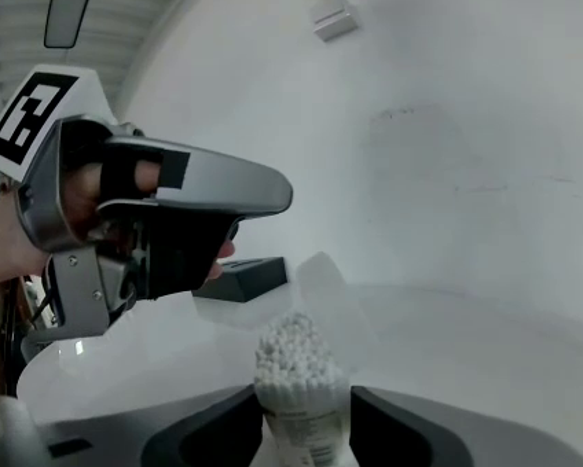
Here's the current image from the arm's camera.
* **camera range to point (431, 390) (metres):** 0.118
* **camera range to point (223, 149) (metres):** 0.615
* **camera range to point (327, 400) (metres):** 0.069
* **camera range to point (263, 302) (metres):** 0.395
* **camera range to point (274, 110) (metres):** 0.486
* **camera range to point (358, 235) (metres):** 0.393
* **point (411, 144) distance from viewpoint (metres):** 0.318
